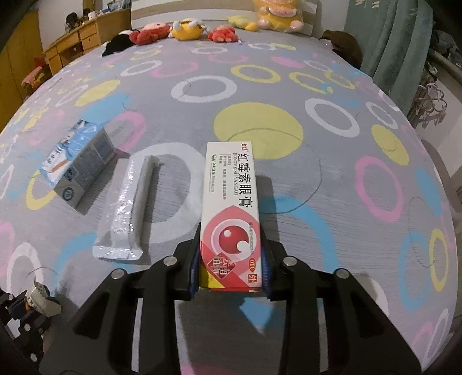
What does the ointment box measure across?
3.2 centimetres
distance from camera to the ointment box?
10.0 centimetres
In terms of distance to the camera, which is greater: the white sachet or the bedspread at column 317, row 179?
the bedspread
